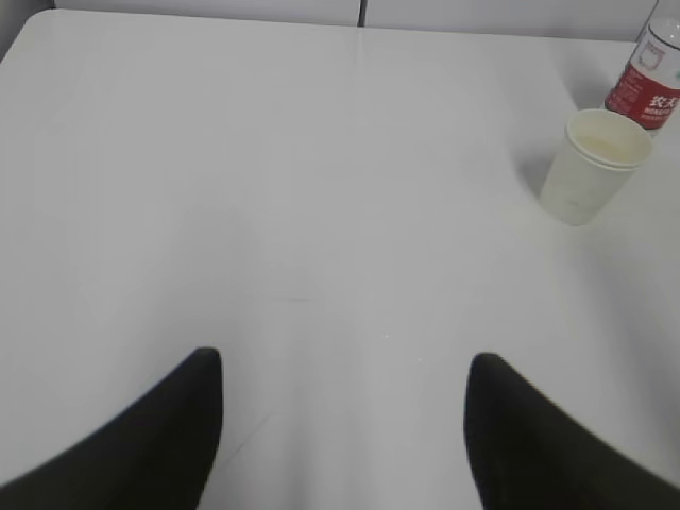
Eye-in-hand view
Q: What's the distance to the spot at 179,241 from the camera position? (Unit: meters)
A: 0.413 m
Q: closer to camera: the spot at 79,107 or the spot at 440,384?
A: The spot at 440,384
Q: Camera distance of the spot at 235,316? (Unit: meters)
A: 0.375 m
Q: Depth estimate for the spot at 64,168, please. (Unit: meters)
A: 0.451 m
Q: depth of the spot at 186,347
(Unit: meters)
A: 0.355 m
